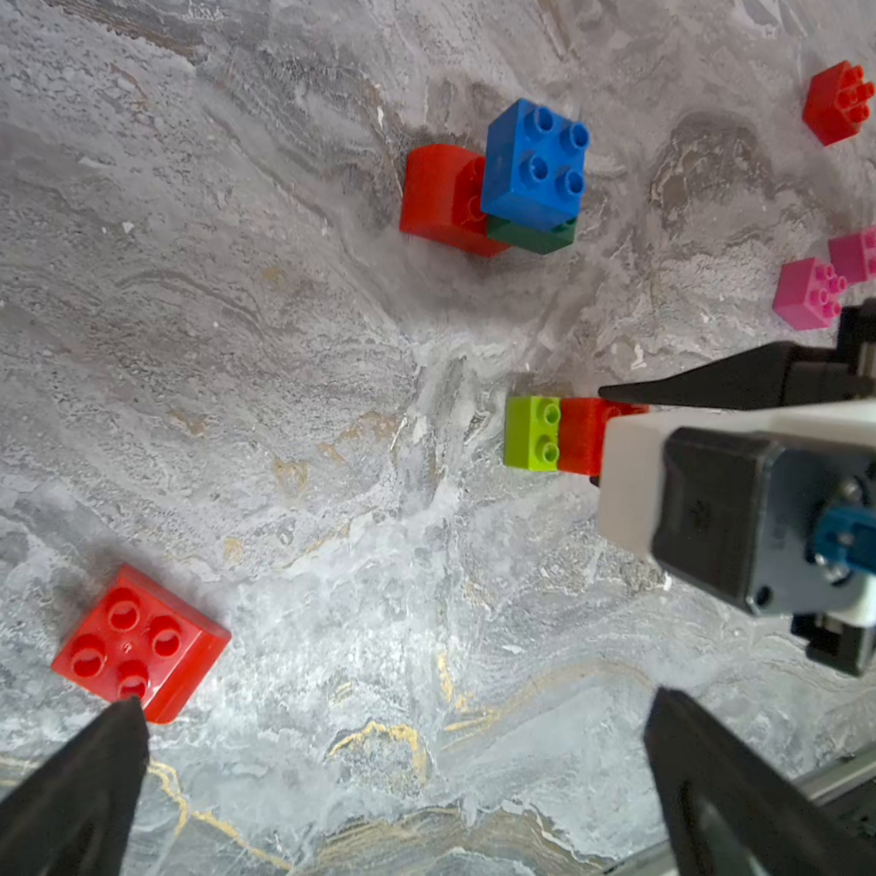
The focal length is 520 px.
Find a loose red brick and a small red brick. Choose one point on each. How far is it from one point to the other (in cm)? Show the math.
Loose red brick: pixel (138, 641), depth ~ 16.7 cm
Small red brick: pixel (838, 100), depth ~ 32.9 cm
Gap in the image plane ~ 44.4 cm
Depth gap = 32.9 - 16.7 = 16.2 cm
Total distance = sqrt(gap in the image plane**2 + depth gap**2) = sqrt(44.4**2 + 16.2**2) = 47.3 cm
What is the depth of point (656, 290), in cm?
28.9
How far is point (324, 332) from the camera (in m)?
0.210
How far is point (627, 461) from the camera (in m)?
0.119
